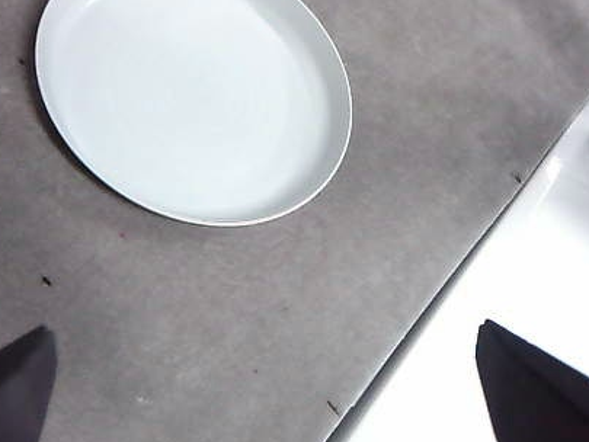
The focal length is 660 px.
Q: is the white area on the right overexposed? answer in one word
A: yes
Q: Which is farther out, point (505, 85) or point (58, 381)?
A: point (505, 85)
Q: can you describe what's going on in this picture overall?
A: a round white dish with a raised rim sits on a mottled grey surface, partly cut off at the top of the view. the grey surface has a few small dark marks and ends at a diagonal edge, with a bright white area beyond it. two dark gripper fingers poke in at the bottom corners.
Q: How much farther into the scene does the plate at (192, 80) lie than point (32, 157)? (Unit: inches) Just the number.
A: 2
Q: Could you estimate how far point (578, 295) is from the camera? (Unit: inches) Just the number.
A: 18
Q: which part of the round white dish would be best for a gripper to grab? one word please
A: rim
